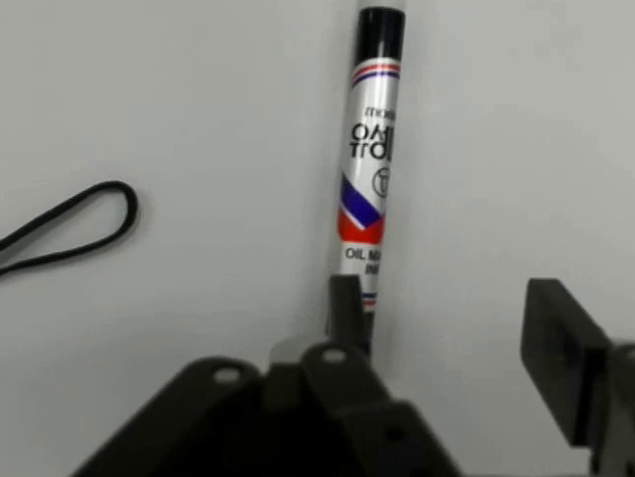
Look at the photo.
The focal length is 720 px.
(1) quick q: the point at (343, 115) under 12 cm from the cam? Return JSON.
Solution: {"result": false}
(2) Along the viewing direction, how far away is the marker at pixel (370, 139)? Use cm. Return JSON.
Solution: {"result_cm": 22}
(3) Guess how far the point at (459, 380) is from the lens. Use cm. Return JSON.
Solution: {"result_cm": 24}
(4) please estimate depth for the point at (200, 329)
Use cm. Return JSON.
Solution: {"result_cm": 24}
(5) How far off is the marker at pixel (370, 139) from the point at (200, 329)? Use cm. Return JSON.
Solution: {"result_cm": 8}
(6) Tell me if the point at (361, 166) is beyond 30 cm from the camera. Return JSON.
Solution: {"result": false}
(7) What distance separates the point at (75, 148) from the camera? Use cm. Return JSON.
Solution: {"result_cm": 24}
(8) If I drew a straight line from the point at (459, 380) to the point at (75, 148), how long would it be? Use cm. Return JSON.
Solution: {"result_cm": 15}
